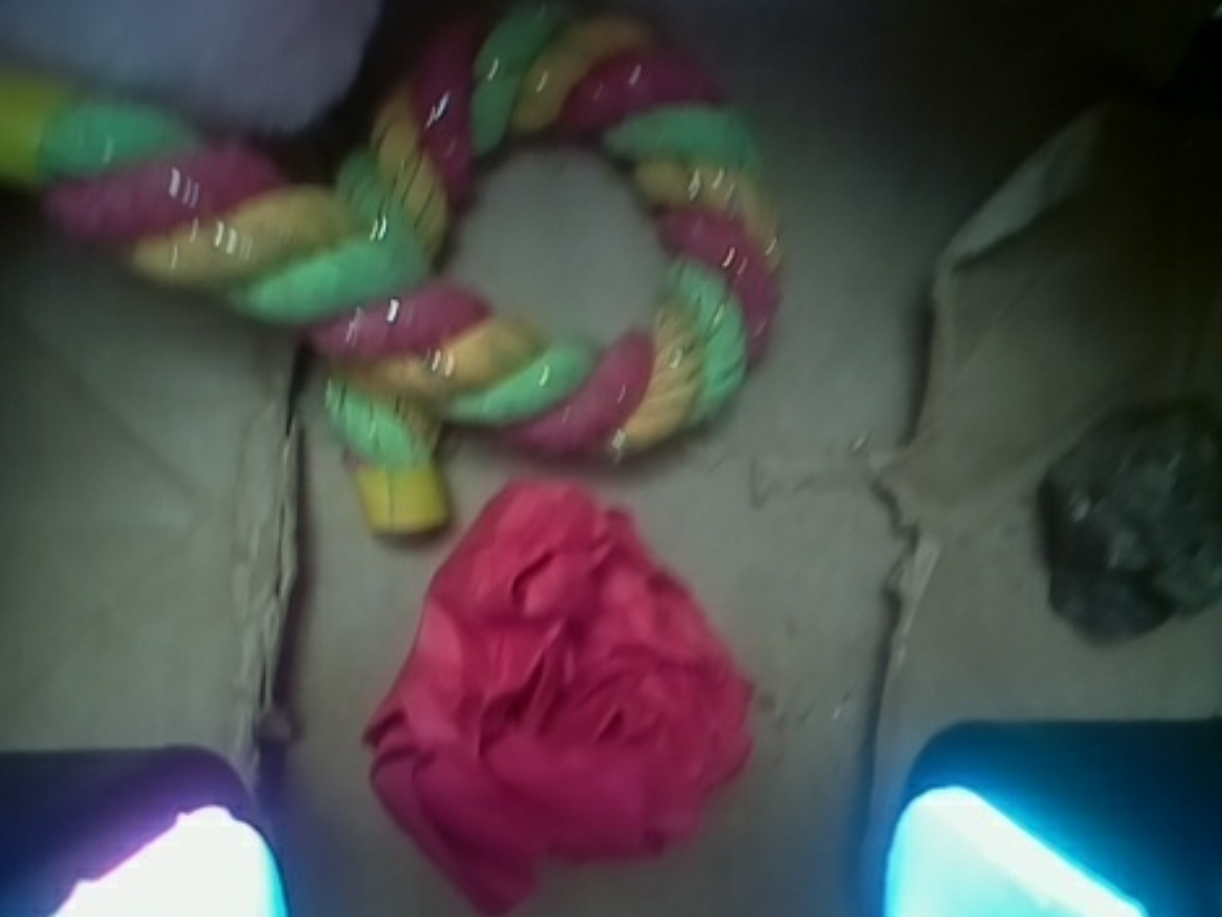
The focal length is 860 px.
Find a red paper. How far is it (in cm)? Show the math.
Location: (556, 689)
Edge pixels: (433, 580), (668, 845)
Size in the image = sqrt((668 - 433)^2 + (845 - 580)^2) = 354 px
Actual size: about 4.6 cm
Depth = focal length * actual size / size in the image = 860 * 4.6 / 354 = 11.2 cm
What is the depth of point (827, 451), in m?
0.149
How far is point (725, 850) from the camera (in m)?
0.150
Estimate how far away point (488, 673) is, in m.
0.108
